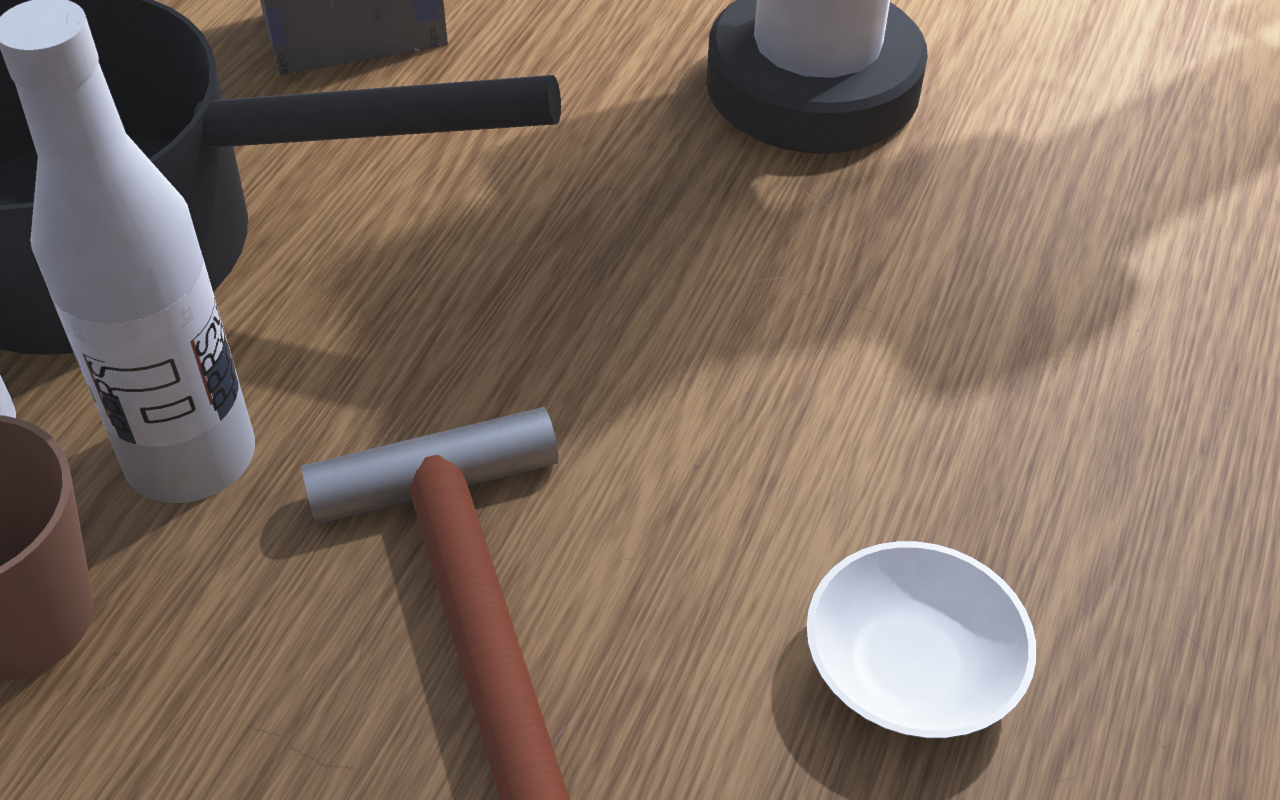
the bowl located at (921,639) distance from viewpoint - 611 mm
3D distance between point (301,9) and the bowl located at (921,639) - 496 mm
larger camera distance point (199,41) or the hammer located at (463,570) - Point (199,41)
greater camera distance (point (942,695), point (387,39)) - Point (387,39)
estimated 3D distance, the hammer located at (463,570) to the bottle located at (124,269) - 177 mm
